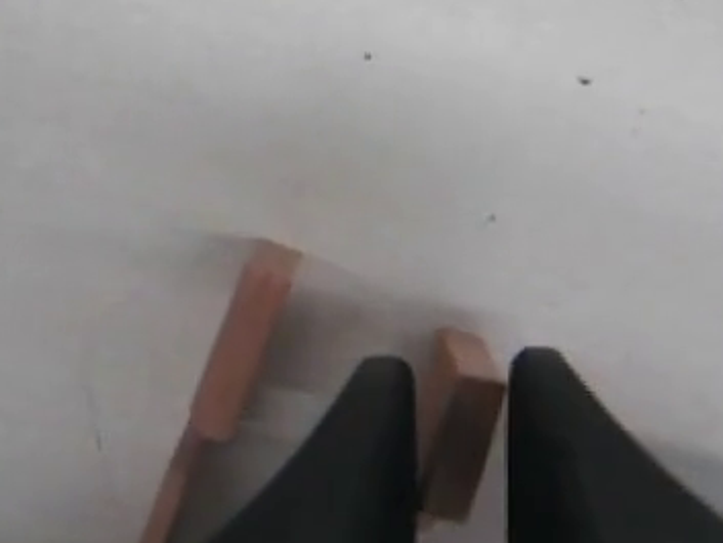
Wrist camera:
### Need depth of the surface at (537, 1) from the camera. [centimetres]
About 13.6 cm

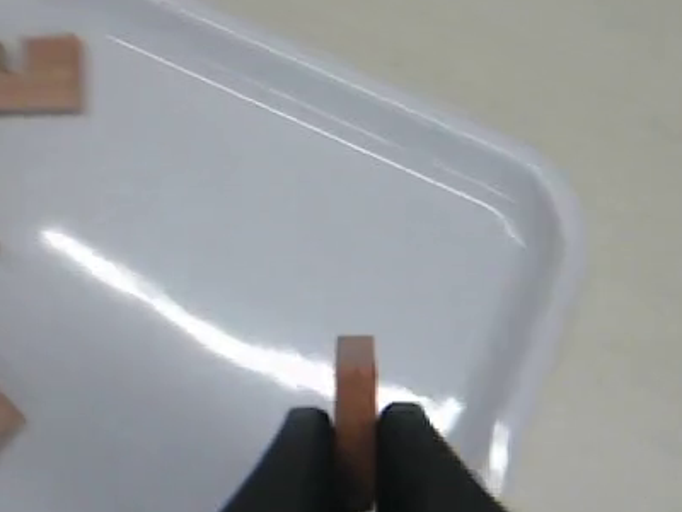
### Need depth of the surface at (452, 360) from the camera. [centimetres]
About 25.4 cm

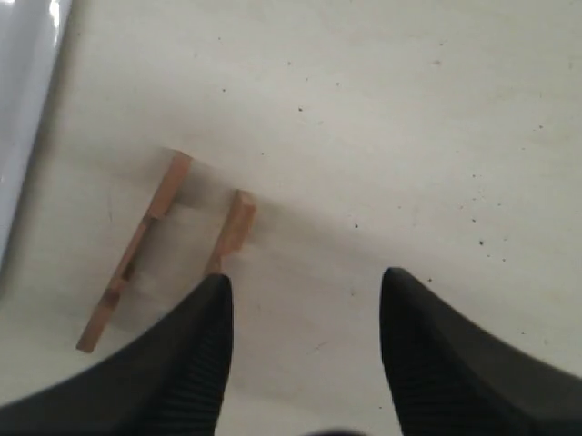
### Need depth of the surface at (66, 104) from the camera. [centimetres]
About 16.3 cm

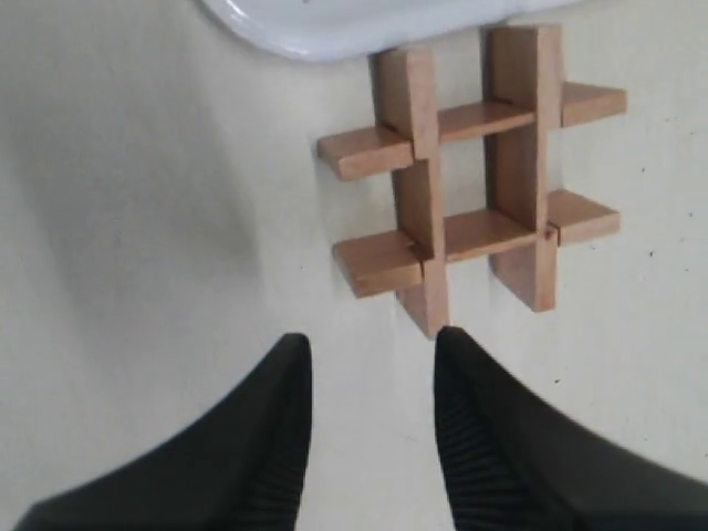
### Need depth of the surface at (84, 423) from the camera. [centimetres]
About 15.8 cm

